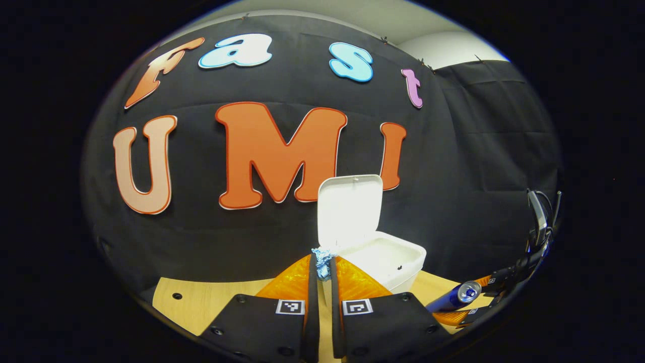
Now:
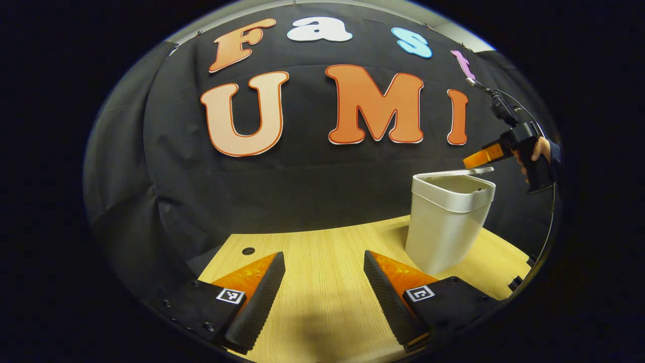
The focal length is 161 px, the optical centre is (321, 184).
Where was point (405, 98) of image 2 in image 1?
[318, 143]
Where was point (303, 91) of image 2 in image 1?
[190, 142]
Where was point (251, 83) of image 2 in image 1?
[144, 130]
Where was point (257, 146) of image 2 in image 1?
[153, 206]
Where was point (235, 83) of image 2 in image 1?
[134, 128]
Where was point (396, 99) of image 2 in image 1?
[305, 146]
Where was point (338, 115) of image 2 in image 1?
[227, 174]
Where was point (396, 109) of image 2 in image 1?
[304, 161]
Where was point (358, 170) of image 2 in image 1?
[256, 234]
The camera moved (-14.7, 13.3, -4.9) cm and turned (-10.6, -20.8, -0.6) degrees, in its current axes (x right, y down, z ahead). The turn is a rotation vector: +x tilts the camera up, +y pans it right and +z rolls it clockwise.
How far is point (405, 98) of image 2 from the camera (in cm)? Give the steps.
In image 1: (318, 143)
Lens distortion: too large to triangulate
Estimated depth ≈ 42.9 cm
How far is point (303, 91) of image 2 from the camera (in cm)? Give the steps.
In image 1: (190, 142)
Lens distortion: too large to triangulate
Estimated depth ≈ 40.1 cm
